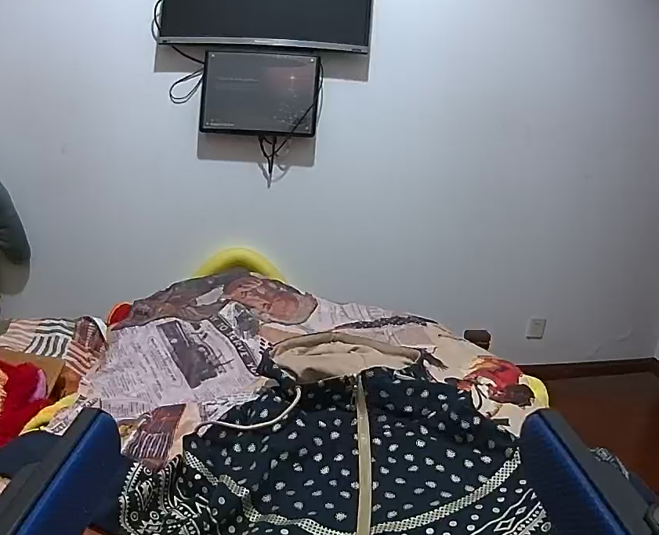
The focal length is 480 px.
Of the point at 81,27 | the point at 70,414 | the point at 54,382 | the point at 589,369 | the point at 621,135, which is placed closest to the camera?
the point at 70,414

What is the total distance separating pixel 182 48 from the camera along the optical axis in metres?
1.545

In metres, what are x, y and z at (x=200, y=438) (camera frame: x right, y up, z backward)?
(-0.165, -0.219, -0.576)

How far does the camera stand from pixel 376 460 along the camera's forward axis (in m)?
0.550

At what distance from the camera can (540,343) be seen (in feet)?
6.656

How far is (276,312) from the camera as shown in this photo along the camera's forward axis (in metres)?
0.970

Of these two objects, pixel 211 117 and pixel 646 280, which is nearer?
pixel 211 117

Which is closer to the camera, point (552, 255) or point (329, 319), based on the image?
point (329, 319)

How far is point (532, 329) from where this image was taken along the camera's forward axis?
2.005m

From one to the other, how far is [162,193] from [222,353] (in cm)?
102.4

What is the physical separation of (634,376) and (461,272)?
118.3 cm

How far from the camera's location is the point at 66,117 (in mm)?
1536

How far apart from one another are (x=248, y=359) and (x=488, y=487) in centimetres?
48.0

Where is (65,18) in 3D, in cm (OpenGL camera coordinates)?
(-98.7, 94.7, -144.0)

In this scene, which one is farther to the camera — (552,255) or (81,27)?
(552,255)

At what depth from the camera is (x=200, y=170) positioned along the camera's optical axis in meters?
1.663

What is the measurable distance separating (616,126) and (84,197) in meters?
2.230

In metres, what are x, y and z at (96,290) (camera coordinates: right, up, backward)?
(-0.900, -0.088, -1.713)

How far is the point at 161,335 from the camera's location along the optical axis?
0.842 meters

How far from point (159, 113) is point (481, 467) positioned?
1.549 m

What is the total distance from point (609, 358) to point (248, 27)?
2.212m

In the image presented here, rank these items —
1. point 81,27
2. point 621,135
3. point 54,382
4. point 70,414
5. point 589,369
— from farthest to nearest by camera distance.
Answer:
point 589,369 → point 621,135 → point 81,27 → point 54,382 → point 70,414

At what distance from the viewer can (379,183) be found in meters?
1.755
